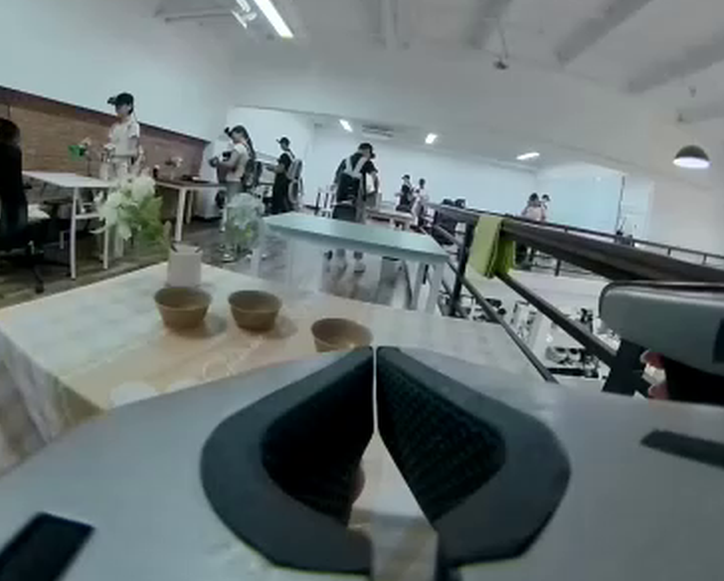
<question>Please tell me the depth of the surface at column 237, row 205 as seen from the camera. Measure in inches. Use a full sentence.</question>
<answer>Measured from the camera, the surface at column 237, row 205 is 26.3 inches away.</answer>
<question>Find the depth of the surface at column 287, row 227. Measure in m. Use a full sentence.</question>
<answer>Seen from the camera, the surface at column 287, row 227 lies at a depth of 1.729 metres.</answer>
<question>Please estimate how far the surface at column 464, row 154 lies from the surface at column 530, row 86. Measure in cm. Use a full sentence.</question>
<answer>The real-world distance between the surface at column 464, row 154 and the surface at column 530, row 86 is approximately 145.4 centimetres.</answer>
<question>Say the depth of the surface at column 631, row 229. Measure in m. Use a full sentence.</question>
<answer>The camera sees the surface at column 631, row 229 at a depth of 4.159 metres.</answer>
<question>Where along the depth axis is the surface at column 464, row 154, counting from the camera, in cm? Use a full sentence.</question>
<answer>The depth of the surface at column 464, row 154 is 428.1 centimetres.</answer>
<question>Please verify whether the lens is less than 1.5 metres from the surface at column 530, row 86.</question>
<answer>Nope.</answer>
